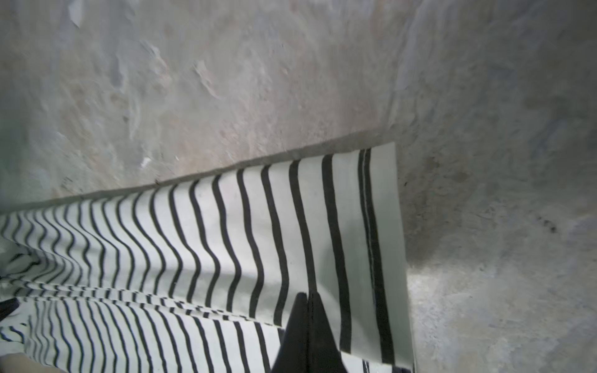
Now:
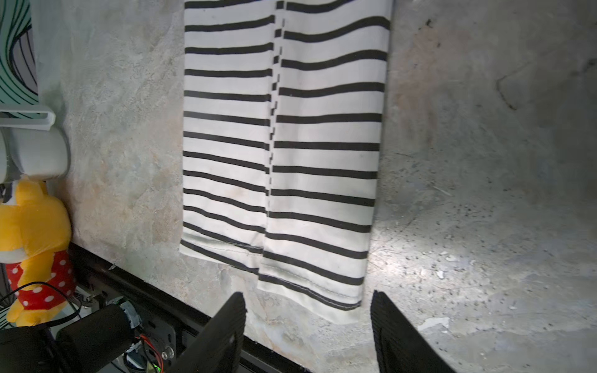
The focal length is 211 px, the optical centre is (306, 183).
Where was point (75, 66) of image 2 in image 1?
out of view
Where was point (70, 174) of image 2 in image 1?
out of view
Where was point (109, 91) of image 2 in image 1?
out of view
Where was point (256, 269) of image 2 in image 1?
out of view
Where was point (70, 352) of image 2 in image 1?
out of view
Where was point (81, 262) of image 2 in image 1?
out of view
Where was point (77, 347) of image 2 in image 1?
out of view
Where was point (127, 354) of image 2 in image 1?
out of view
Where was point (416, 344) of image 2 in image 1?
on the gripper
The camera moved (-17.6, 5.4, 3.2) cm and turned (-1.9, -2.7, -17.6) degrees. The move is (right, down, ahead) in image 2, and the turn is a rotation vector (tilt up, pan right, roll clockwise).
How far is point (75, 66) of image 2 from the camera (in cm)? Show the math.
Match in image 1: out of view, so can't triangulate
Depth by eye ~ 30.0 cm
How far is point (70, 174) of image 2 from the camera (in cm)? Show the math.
Match in image 1: out of view, so can't triangulate
Depth by eye ~ 34.0 cm
